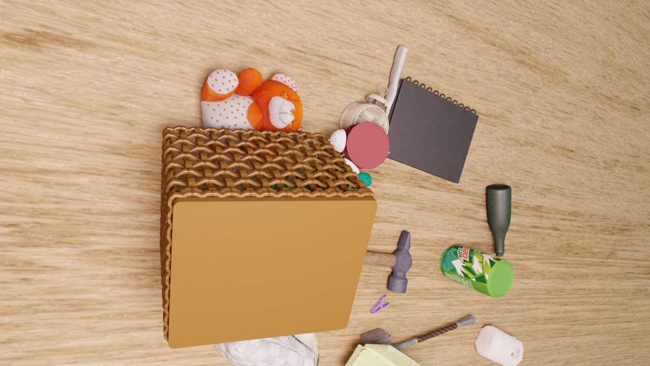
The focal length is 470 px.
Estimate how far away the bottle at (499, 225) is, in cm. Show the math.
Edge pixels: (498, 184), (498, 256)
True size ≈ 17.3 cm
Size in the image = 256 - 184 = 72 px
Distance from the camera = focal length * true size / size in the image = 470 * 17.3 / 72 = 112.9 cm
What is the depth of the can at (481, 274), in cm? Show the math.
Edge pixels: (440, 258), (512, 283)
True size ≈ 16.8 cm
Size in the image = sqrt((512 - 440)^2 + (283 - 258)^2) = 76 px
Distance from the camera = focal length * true size / size in the image = 470 * 16.8 / 76 = 103.9 cm
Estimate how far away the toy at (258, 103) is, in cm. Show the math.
Edge pixels: (201, 97), (301, 102)
True size ≈ 16.4 cm
Size in the image = sqrt((301 - 201)^2 + (102 - 97)^2) = 100 px
Distance from the camera = focal length * true size / size in the image = 470 * 16.4 / 100 = 77.1 cm
